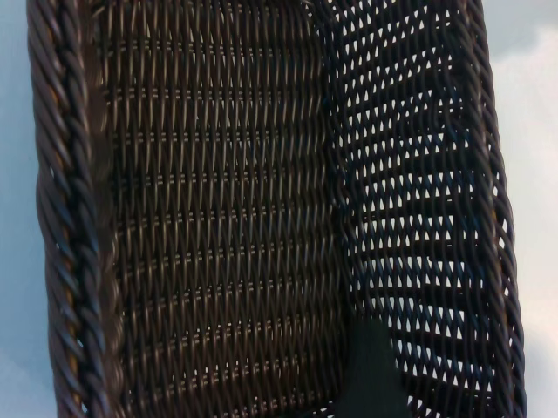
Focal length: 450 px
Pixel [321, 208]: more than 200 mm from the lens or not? Yes
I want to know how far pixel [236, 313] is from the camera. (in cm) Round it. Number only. 24
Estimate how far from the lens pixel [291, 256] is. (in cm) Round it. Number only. 26
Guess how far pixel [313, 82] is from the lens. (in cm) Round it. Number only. 27
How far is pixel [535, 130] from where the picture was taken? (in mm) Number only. 360
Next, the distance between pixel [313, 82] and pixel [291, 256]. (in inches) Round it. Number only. 4
